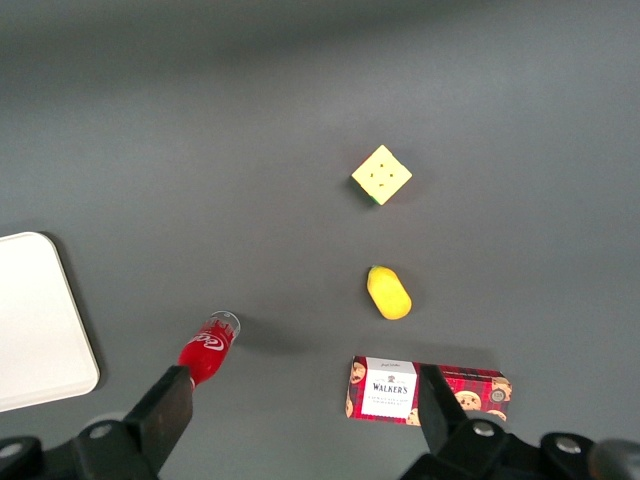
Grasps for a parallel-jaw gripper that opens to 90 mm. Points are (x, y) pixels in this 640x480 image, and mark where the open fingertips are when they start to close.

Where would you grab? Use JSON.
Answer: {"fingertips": [[366, 300], [405, 279]]}

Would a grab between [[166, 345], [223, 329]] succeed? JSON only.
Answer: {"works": false, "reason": "slips"}

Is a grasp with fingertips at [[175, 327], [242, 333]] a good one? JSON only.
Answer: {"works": false, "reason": "misses"}

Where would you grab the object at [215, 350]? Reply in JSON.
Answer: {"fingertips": [[173, 339], [232, 370]]}

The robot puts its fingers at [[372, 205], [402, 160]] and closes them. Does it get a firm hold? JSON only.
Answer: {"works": true}

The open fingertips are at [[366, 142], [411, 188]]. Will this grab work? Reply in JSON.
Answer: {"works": true}

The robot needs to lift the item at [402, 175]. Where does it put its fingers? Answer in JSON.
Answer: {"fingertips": [[359, 155], [397, 195]]}

